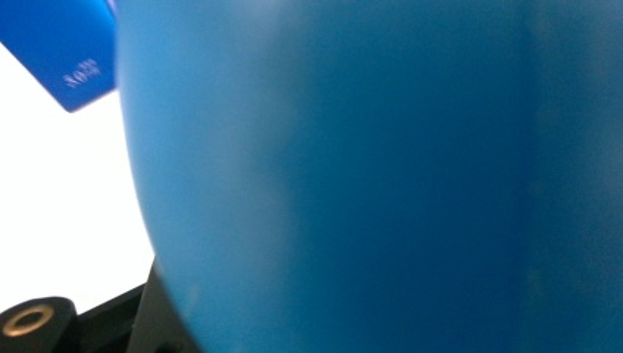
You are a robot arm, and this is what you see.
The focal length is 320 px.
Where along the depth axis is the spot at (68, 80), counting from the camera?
about 32 cm
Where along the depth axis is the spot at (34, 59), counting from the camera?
about 29 cm
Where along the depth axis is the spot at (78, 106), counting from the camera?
about 34 cm
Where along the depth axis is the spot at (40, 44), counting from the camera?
about 29 cm
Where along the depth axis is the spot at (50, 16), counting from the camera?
about 28 cm
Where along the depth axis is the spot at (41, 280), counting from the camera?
about 24 cm
